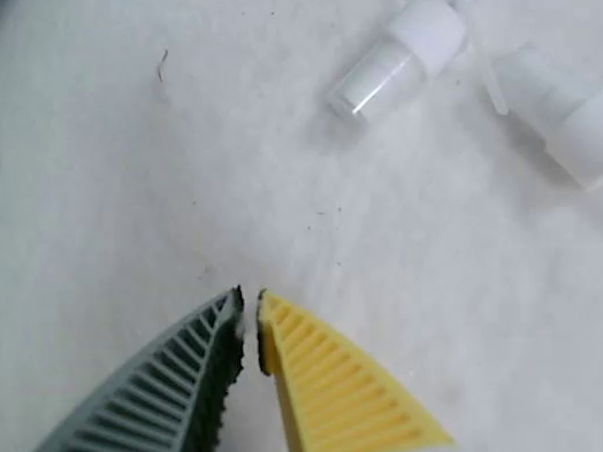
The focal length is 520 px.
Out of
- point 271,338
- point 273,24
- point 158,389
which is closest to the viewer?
point 158,389

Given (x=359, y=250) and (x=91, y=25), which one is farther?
(x=91, y=25)

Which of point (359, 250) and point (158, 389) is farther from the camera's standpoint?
point (359, 250)

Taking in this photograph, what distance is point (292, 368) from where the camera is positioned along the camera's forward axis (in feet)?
0.347

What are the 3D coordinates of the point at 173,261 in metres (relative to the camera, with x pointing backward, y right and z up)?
(-0.177, -0.044, -0.012)

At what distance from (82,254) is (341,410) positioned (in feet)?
0.414

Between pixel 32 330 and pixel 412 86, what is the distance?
6.08 inches

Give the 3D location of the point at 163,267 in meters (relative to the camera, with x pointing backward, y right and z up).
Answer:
(-0.177, -0.047, -0.014)

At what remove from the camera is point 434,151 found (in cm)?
16.9

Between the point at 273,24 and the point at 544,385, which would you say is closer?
the point at 544,385

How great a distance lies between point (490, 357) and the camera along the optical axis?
15.0 cm

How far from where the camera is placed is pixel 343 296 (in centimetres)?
16.2

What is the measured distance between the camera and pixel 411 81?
0.168 meters

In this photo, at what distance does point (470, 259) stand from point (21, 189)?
165 mm

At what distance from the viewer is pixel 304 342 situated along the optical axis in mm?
114

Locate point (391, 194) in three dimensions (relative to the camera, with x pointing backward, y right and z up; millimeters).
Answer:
(-168, 29, 10)

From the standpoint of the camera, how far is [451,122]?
0.559 ft

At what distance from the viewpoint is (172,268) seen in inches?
6.92

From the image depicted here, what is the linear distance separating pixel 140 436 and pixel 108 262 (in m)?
0.106

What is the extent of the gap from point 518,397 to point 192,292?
101mm

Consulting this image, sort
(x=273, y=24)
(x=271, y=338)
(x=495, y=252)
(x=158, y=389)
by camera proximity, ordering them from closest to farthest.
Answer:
1. (x=158, y=389)
2. (x=271, y=338)
3. (x=495, y=252)
4. (x=273, y=24)

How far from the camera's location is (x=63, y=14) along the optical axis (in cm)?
21.7

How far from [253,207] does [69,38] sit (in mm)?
114
